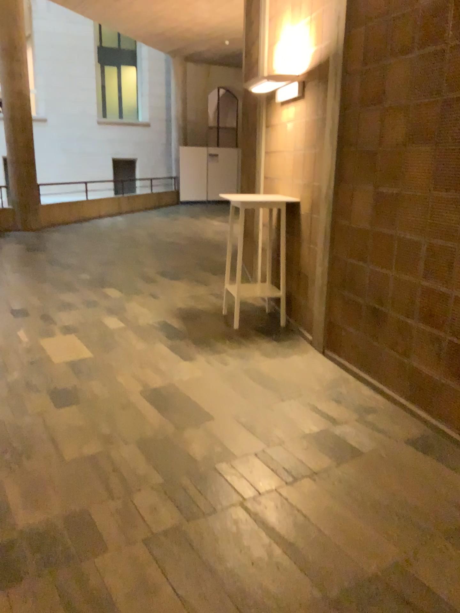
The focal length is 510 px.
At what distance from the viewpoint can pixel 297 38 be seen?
13.1 feet

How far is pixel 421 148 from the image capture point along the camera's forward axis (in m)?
2.87

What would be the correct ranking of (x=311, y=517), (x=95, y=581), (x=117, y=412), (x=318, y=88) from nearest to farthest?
(x=95, y=581)
(x=311, y=517)
(x=117, y=412)
(x=318, y=88)

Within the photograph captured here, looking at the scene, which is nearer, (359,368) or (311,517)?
(311,517)

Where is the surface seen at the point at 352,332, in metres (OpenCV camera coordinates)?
(0.88, 0.20, 3.71)

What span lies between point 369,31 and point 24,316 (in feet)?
12.3

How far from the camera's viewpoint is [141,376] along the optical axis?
3.64 m

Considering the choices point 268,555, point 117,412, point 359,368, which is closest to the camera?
point 268,555

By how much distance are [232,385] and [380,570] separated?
67.9 inches

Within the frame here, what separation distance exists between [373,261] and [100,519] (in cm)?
227

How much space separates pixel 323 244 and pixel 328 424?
1.49m

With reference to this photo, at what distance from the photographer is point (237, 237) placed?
4.64 metres

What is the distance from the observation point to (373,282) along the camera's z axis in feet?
11.2

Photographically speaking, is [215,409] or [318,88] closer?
[215,409]

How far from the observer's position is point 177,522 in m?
2.18

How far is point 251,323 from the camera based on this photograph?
4.78 metres

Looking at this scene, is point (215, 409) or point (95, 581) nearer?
point (95, 581)

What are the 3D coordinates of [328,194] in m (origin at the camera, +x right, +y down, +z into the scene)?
(0.72, -0.82, 3.82)

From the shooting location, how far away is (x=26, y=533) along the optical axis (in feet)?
6.86

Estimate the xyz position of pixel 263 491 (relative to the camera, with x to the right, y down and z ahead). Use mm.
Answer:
(152, 870, 2398)

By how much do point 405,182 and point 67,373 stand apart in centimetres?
259

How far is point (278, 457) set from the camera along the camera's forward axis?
2.67 metres

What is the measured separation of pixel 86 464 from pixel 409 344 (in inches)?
77.6
